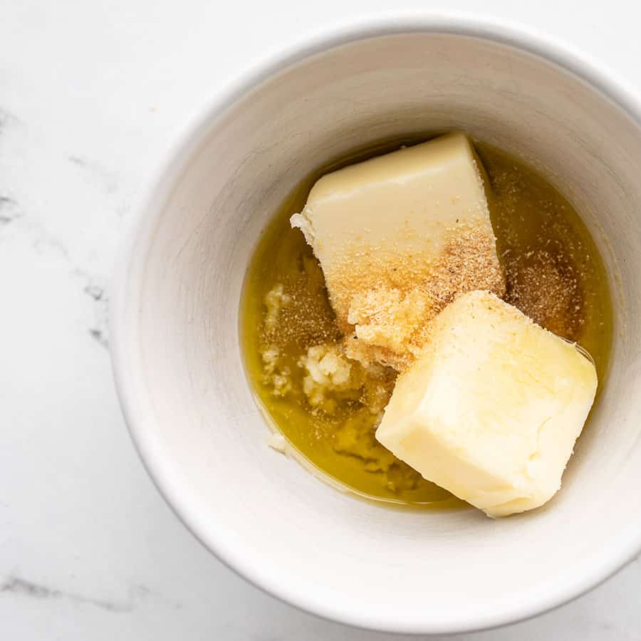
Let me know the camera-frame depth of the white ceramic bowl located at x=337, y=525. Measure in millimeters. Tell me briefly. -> I'd say 239mm.
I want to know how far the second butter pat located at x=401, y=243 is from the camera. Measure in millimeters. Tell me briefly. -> Looks like 245mm.
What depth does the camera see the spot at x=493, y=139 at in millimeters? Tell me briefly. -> Depth: 252mm.
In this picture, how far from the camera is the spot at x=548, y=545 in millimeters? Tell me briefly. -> Roughly 222mm.
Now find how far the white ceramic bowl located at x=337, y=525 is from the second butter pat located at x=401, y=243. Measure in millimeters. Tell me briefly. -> They're about 57mm apart.
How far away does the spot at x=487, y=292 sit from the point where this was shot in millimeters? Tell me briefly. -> 245mm.
